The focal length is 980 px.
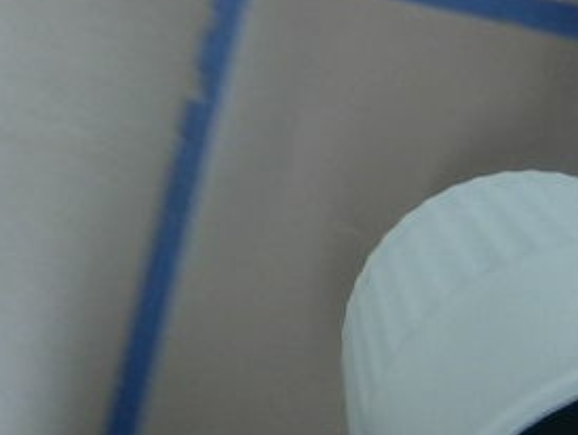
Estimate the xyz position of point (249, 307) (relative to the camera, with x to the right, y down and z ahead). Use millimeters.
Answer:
(-11, 26, 283)

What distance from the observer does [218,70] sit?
27.1 cm

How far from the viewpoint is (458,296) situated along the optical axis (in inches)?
6.44

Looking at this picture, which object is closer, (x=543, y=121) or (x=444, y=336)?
(x=444, y=336)

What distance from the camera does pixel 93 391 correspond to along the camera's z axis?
0.938 feet

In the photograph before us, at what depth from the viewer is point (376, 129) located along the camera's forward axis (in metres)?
0.275

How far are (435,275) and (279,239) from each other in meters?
0.108

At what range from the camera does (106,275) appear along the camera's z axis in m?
0.280

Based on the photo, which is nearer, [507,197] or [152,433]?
[507,197]

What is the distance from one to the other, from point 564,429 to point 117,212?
132mm

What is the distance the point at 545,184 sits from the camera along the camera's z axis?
0.206 meters

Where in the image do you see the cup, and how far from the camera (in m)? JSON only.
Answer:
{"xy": [562, 347], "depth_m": 0.137}

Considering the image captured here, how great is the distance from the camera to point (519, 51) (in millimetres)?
272

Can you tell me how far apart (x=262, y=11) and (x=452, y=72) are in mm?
56

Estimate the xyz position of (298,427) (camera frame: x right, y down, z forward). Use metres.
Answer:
(0.003, 0.061, 0.289)

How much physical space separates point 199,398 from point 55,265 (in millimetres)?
56

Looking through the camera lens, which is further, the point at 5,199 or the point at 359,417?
the point at 5,199

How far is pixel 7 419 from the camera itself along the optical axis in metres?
0.287
